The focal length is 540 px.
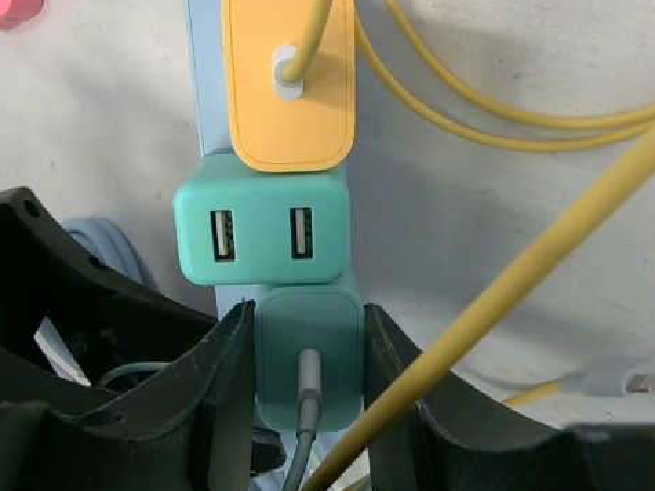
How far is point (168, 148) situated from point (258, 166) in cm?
13.1

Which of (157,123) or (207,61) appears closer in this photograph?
(207,61)

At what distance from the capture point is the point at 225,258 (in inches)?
4.94

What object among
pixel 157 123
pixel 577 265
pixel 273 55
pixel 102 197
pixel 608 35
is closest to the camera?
pixel 273 55

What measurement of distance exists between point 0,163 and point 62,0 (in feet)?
0.414

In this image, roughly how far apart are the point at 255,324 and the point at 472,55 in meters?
0.096

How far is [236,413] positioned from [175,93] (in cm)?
17.9

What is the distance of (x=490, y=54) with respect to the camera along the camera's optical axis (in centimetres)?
15.2

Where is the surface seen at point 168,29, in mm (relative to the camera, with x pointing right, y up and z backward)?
(-63, 86, -215)

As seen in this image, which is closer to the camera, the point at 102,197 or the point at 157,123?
the point at 157,123

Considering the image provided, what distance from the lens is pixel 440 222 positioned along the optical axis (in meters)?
0.175

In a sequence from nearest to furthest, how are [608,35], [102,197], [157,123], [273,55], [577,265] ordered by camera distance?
[273,55], [608,35], [577,265], [157,123], [102,197]

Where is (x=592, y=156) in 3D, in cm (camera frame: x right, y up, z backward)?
(7.0, 2.4, -14.5)

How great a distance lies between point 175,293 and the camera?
26.4 centimetres

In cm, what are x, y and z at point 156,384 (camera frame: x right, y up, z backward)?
(-2.8, -2.3, -8.8)

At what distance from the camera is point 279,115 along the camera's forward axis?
4.55 inches

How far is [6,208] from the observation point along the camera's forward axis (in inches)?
7.43

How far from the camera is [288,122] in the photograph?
116 mm

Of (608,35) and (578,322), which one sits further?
(578,322)

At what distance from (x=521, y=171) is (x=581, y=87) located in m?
0.027

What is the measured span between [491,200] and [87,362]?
0.167 m

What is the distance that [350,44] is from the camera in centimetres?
11.2

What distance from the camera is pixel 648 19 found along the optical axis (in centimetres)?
13.0
